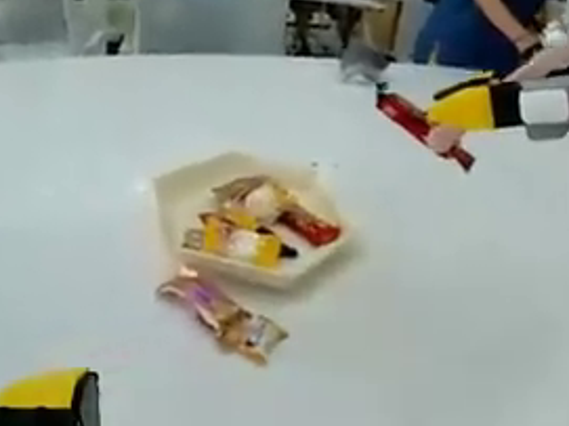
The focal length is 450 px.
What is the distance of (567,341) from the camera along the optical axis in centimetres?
35.6

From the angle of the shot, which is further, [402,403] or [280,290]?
[280,290]

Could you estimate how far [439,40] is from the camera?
1.421 m

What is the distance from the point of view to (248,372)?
1.036 feet

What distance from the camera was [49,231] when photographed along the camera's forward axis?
0.412 metres

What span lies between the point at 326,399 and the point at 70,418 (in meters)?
0.247

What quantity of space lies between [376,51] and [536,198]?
0.568 meters

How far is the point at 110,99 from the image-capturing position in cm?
72.5

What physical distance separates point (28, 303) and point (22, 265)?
0.051 metres

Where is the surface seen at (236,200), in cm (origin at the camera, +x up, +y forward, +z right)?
(1.3, 47.0, -5.1)

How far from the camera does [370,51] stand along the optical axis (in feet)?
3.268

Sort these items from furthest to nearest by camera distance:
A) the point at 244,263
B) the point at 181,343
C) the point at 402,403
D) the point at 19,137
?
the point at 19,137 → the point at 244,263 → the point at 181,343 → the point at 402,403

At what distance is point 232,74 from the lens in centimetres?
92.8

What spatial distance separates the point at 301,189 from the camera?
522 millimetres

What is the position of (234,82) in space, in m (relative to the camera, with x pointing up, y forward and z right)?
(0.261, 0.876, -0.106)

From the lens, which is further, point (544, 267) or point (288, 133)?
point (288, 133)

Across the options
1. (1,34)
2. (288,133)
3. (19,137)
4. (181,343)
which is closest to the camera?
(181,343)

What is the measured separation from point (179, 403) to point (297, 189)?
0.300 metres

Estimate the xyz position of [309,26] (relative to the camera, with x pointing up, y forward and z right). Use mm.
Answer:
(1949, 4375, 234)

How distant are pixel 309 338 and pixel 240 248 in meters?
0.104

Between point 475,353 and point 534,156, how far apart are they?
0.569 meters

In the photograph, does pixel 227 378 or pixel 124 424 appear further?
pixel 227 378

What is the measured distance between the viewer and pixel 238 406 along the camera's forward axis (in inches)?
11.39
